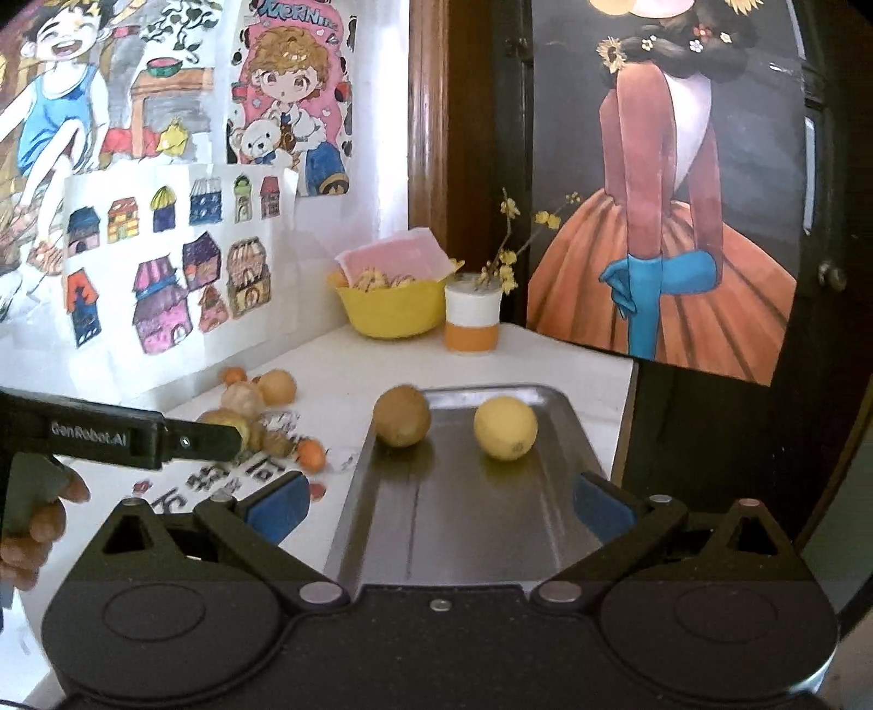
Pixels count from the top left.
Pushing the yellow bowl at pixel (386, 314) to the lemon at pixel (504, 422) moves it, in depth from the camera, closer
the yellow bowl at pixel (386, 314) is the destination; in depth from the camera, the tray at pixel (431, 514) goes farther
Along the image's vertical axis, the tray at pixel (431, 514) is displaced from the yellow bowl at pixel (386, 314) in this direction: down.
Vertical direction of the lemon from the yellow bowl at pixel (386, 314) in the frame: down
